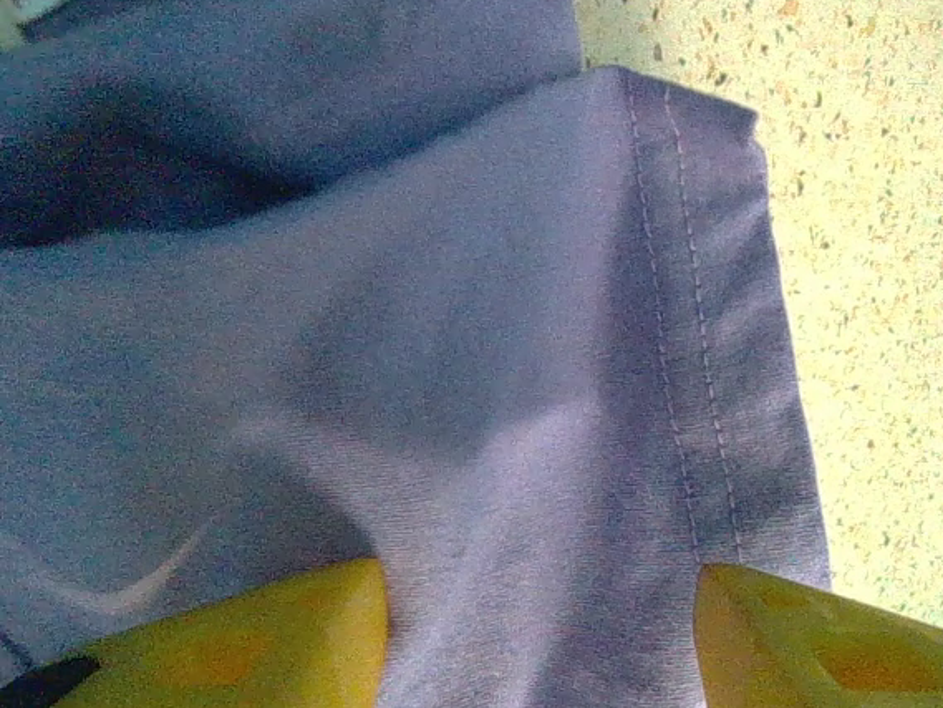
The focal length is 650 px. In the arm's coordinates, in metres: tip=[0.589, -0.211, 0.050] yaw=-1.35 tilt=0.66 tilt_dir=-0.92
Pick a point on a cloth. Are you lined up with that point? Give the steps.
Cloth: pixel (370, 277)
Where the gripper would land, going straight down: (466, 536)
Gap right in the picture ≈ -0.014 m
Gap up in the picture ≈ 0.044 m
Picture right, in the arm's axes = (cos(yaw), sin(yaw)) = (cos(-1.35), sin(-1.35)) = (0.219, -0.976)
Picture up, in the arm's axes = (-sin(yaw), cos(yaw)) = (0.976, 0.219)
Move = gap right * picture right + gap up * picture up = -0.014 * (0.219, -0.976) + 0.044 * (0.976, 0.219) = (0.040, 0.023) m
Target = tip + move = (0.589, -0.211) + (0.040, 0.023) = (0.629, -0.188) m
Length of the move = sqrt(0.040^2 + 0.023^2) = 0.046 m
Lined up (within 0.02 m)? 0.046 >= 0.02, so no
